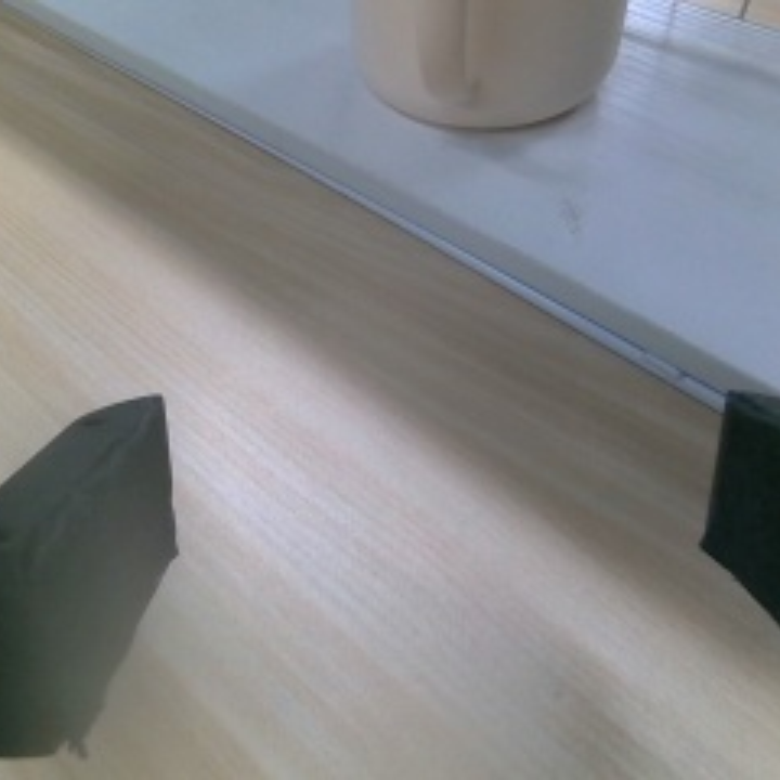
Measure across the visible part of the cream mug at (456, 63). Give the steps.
Physical size ≈ 7.3 cm
Edge pixels: (362, 63), (609, 63)
Size in pixels = 609 - 362 = 247 px
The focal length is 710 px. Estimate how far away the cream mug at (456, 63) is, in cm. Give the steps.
Depth = focal length × physical size / size in pixels = 710 × 7.3 / 247 = 21.0 cm
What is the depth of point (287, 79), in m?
0.236
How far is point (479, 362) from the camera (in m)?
0.181
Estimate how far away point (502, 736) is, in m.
0.128
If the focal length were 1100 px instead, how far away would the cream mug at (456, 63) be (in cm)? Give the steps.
Depth = focal length × physical size / size in pixels = 1100 × 7.3 / 247 = 32.5 cm
